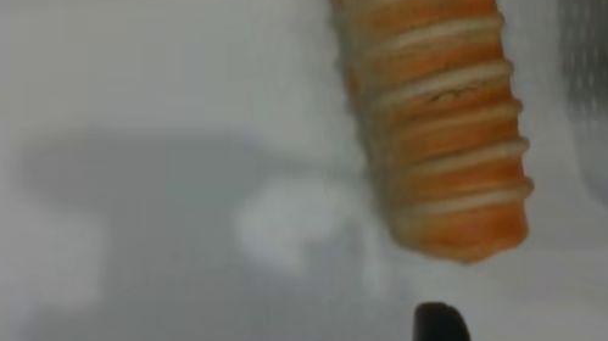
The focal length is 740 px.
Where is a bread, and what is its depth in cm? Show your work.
Position in the image: (420, 21)
Edges: (351, 96), (509, 64)
Span in pixels = √((509 − 351)² + (96 − 64)²) = 161 px
Physical span ≈ 6.5 cm
Distance = focal length × physical span ÷ span in pixels = 740 × 6.5 ÷ 161 = 29.9 cm
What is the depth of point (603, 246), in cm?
34.1
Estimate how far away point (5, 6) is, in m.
0.287
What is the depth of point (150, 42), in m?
0.299
